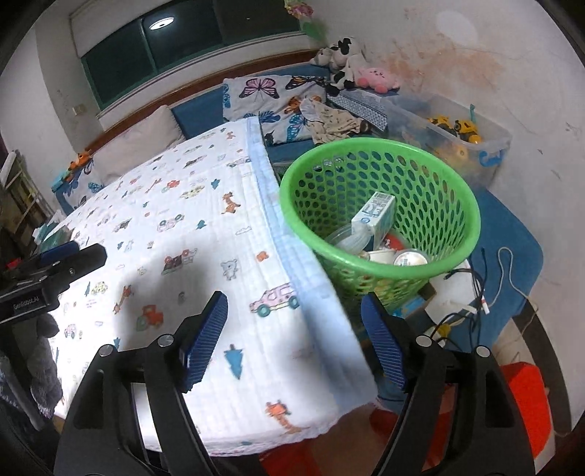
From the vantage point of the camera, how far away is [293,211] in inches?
9.83

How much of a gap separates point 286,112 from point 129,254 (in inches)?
41.63

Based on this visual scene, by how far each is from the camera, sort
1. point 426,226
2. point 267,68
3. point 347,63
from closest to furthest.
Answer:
point 426,226, point 347,63, point 267,68

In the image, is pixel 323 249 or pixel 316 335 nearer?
pixel 316 335

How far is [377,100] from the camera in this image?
851mm

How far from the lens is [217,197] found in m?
0.332

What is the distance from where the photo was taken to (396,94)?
0.886m

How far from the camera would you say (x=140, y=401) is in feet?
0.470

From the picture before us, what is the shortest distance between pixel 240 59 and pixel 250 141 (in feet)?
5.512

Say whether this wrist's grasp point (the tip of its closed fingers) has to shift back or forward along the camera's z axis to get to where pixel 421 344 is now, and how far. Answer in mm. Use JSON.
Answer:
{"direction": "back", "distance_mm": 62}

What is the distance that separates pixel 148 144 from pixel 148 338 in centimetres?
120.2

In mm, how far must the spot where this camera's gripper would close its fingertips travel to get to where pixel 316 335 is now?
65

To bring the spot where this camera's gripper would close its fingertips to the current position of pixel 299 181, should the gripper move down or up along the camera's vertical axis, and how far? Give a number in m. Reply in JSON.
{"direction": "up", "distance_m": 0.115}

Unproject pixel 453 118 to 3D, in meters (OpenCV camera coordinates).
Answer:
(0.637, -0.474, 0.641)

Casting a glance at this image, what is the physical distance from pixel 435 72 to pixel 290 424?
1.130 m

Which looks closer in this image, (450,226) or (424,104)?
(450,226)

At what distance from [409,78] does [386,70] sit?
0.184 metres

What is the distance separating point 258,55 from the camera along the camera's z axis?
57.53 inches

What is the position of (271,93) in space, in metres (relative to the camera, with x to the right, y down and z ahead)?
(-0.125, -0.774, 1.046)

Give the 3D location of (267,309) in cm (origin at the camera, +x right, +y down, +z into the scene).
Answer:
(-2.5, 6.7, 19.9)

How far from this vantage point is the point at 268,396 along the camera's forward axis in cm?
14.7

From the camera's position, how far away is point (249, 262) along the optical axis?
0.781 ft

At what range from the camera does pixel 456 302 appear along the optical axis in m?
0.416

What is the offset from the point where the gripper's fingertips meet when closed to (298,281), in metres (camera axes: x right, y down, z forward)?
(0.002, 0.006, 0.081)

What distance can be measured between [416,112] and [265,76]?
818 mm

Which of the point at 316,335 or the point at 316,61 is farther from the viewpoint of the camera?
the point at 316,61

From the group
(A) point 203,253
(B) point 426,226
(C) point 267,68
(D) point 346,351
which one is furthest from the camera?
(C) point 267,68
